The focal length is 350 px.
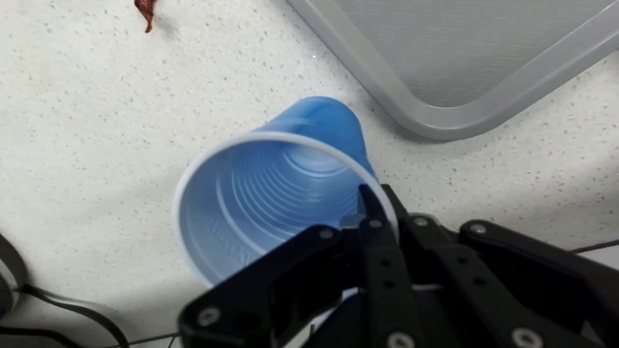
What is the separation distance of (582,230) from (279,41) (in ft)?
1.003

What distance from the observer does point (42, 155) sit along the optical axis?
33.5 centimetres

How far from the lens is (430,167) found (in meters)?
0.297

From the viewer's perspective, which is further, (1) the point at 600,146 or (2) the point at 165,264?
(2) the point at 165,264

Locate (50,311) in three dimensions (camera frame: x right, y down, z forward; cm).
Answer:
(-34.3, 18.5, 46.1)

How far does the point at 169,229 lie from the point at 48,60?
183 mm

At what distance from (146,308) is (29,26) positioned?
1.081 feet

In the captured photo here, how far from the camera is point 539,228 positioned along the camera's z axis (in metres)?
0.315

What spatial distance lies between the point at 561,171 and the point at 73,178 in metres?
0.440

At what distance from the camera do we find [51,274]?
42.6cm

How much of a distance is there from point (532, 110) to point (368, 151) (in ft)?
0.410

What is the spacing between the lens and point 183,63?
0.275m

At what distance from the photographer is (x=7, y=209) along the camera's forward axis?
0.378m

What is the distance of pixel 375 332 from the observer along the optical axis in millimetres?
71

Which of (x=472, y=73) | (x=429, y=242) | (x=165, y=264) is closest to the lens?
(x=429, y=242)

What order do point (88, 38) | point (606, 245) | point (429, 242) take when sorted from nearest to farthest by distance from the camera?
point (429, 242) < point (88, 38) < point (606, 245)

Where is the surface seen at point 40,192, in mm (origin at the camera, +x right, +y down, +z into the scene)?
(-278, 23, 360)

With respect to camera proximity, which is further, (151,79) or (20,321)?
(20,321)

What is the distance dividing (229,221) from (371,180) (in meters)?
0.087

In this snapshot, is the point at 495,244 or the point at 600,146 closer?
the point at 495,244

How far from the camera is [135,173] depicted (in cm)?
33.5

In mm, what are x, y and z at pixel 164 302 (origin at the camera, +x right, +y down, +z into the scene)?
(-181, 161, 429)

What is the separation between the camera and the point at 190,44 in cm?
26.6
